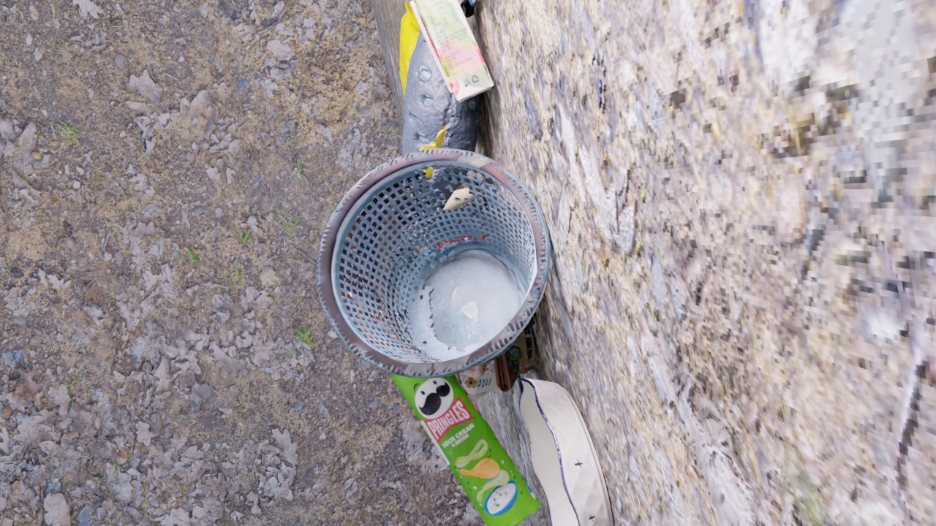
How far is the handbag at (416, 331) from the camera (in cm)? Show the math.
Edge pixels: (360, 339), (496, 300)
True size ≈ 19.9 cm
Apparent size = √((496 - 360)² + (339 - 300)²) = 141 px
Focal length ≈ 670 px
Depth = focal length · true size / apparent size = 670 · 19.9 / 141 = 94.6 cm
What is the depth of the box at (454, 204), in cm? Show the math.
Edge pixels: (457, 189), (456, 242)
True size ≈ 7.9 cm
Apparent size = √((457 - 456)² + (242 - 189)²) = 53 px
Depth = focal length · true size / apparent size = 670 · 7.9 / 53 = 99.9 cm
